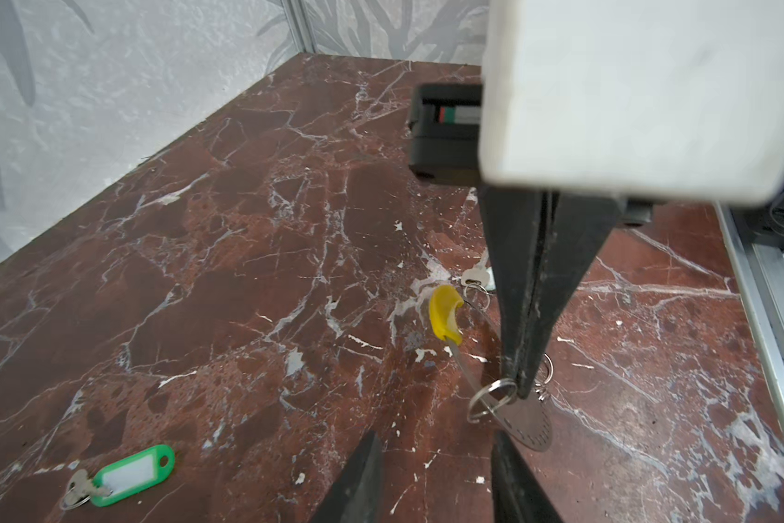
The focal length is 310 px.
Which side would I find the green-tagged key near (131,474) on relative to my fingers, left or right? Hmm, left.
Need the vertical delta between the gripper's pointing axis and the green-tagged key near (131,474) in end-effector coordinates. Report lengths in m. 0.11 m down relative to the gripper axis.
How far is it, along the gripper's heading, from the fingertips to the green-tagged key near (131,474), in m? 0.07 m.
